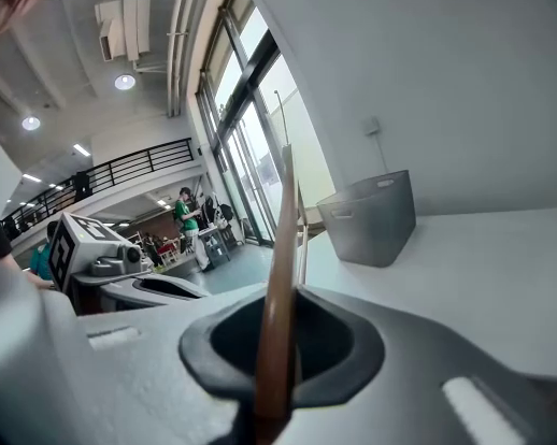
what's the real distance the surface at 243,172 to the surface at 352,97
2.61 m.

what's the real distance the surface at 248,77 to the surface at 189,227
2.90 m.

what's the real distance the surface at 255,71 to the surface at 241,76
0.35 m.

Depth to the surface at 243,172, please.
3.07 m.

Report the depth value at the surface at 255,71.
1.57 m.

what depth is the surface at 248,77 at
1.68 m.

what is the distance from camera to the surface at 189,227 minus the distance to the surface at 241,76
1.40 m.

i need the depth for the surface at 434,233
0.45 m.

